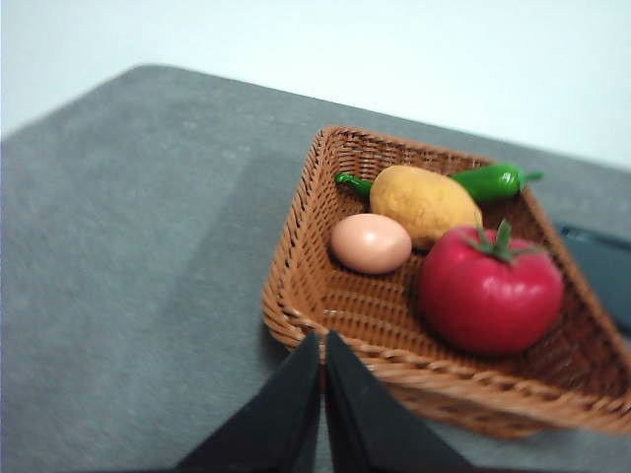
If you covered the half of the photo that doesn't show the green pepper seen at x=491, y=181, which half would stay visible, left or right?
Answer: Right.
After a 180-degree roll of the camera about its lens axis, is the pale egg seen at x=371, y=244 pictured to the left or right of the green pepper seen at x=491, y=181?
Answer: Right.
